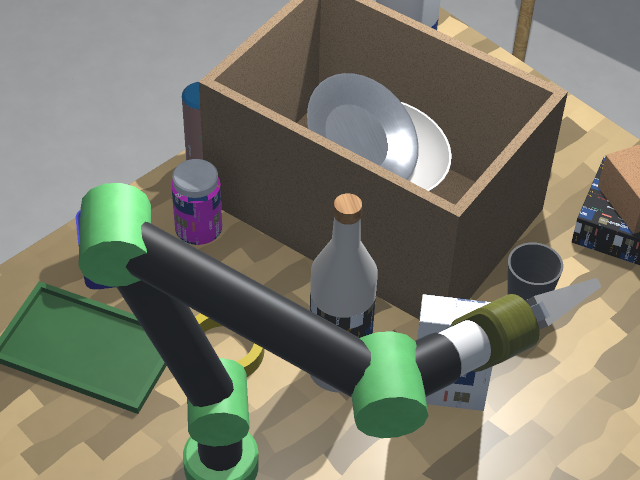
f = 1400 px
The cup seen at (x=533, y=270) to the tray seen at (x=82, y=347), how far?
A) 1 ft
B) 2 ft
B
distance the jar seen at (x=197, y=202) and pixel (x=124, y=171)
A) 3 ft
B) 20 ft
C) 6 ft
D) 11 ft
A
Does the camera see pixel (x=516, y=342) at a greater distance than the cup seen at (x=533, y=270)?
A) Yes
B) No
B
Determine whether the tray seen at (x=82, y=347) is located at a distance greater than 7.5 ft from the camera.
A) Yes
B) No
B
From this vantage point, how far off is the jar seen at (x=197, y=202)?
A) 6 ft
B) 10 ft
A
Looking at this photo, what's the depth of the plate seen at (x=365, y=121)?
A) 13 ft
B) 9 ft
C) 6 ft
C
